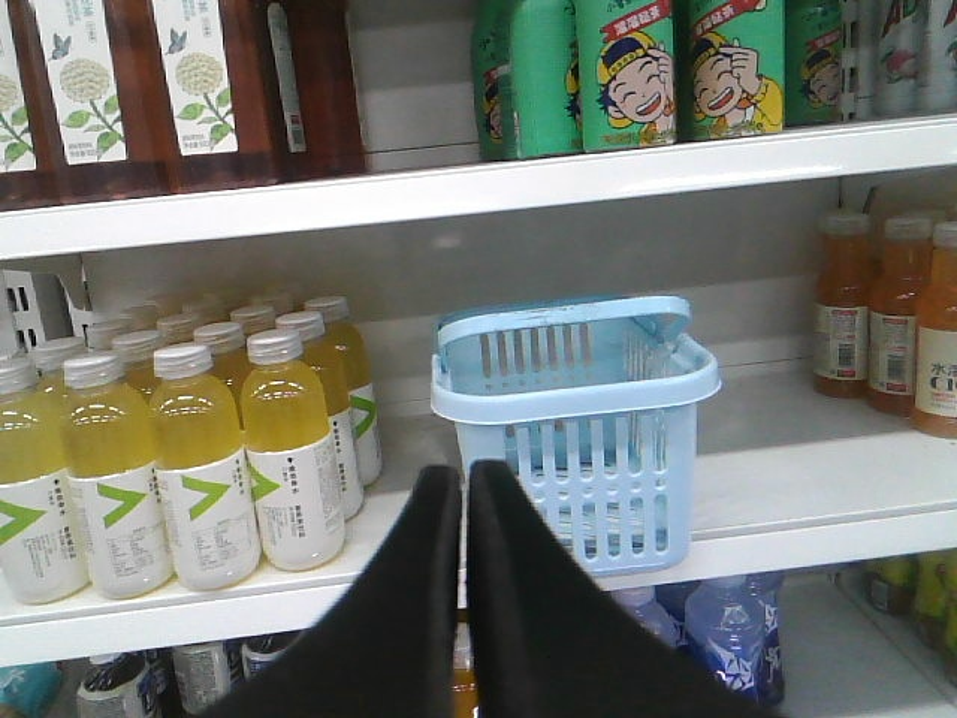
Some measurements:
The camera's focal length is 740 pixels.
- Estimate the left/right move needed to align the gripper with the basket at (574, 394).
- 0.078 m to the right
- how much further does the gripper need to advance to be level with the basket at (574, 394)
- 0.319 m
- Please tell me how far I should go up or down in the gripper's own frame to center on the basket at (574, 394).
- 0.140 m down
